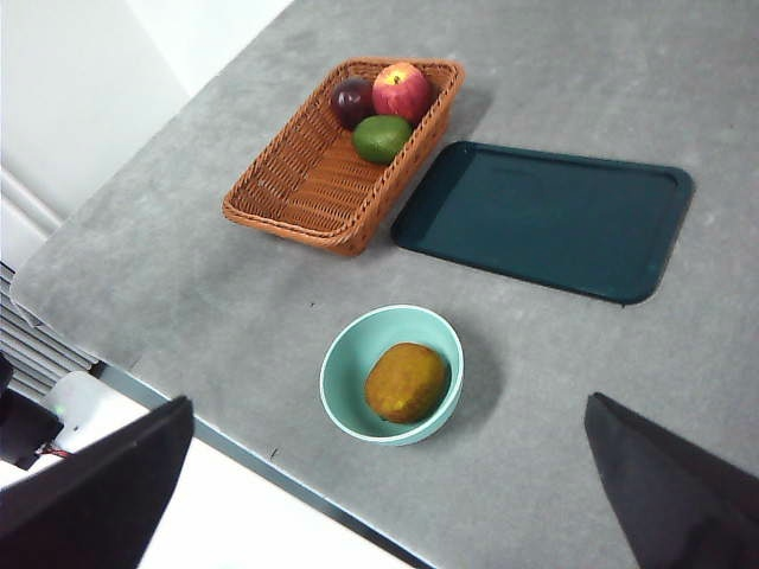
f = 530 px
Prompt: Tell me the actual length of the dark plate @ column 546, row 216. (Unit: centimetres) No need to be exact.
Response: 27

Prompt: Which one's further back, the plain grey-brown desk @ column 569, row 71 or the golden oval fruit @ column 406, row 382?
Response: plain grey-brown desk

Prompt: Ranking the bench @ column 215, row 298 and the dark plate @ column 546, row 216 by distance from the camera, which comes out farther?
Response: bench

